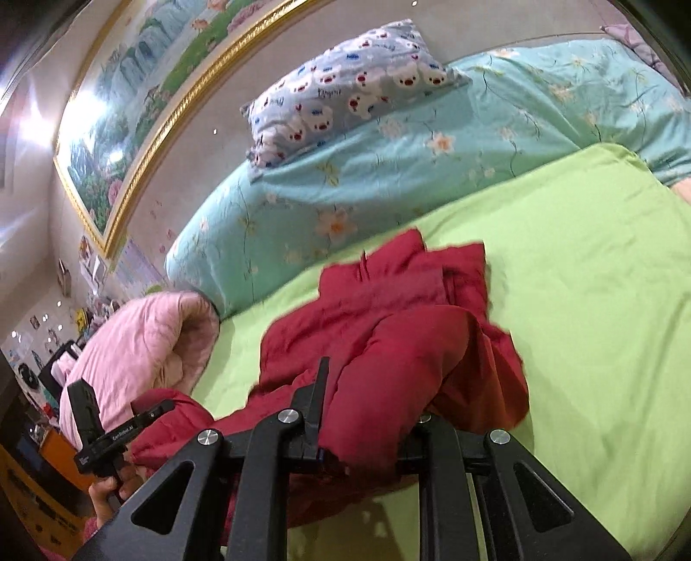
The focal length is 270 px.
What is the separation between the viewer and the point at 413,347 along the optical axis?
0.308 ft

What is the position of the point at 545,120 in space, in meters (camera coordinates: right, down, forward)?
(0.470, -0.422, 0.406)

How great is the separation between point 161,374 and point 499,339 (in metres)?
0.845

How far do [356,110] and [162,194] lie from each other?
943 millimetres

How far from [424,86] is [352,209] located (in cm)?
35.8

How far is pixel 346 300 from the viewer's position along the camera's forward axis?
0.420 meters

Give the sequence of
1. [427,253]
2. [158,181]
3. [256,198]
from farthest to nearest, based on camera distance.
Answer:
[158,181]
[256,198]
[427,253]

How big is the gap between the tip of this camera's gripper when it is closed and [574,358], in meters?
0.245

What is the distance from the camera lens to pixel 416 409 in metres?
0.080

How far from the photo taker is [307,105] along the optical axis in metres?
0.506

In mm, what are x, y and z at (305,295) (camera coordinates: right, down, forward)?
(-120, 0, 714)

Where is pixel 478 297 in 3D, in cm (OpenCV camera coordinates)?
(17.2, 0.2, 32.9)

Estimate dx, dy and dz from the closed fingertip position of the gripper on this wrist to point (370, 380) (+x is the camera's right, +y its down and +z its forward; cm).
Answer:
(0.5, -0.9, -4.7)

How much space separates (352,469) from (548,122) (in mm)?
751

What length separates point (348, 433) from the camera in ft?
0.230

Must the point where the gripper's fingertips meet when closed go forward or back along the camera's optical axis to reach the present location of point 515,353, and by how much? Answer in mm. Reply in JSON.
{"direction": "forward", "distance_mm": 105}

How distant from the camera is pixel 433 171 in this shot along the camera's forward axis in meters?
0.534

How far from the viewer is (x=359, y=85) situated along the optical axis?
467mm

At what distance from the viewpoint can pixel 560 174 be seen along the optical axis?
412mm

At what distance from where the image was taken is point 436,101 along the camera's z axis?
19.00 inches

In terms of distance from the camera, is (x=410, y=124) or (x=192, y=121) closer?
(x=410, y=124)

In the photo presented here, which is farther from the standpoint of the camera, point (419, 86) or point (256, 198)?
point (256, 198)

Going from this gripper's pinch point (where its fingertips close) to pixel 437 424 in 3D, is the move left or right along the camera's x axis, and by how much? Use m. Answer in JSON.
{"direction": "right", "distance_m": 0.027}

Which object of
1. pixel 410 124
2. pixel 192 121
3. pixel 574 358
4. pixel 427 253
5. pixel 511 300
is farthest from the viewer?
pixel 192 121

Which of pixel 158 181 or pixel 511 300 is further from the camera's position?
pixel 158 181

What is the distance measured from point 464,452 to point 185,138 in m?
1.170

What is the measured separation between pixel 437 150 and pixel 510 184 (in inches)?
7.20
